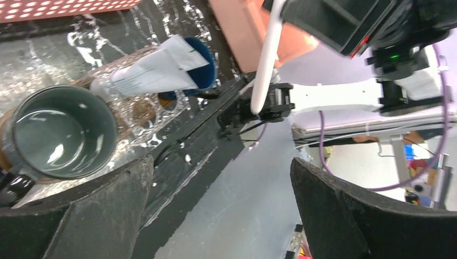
TCP lateral offset to the pink basket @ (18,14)	24.3 centimeters to the left
remaining gripper advance to the pink basket	20.0 centimeters
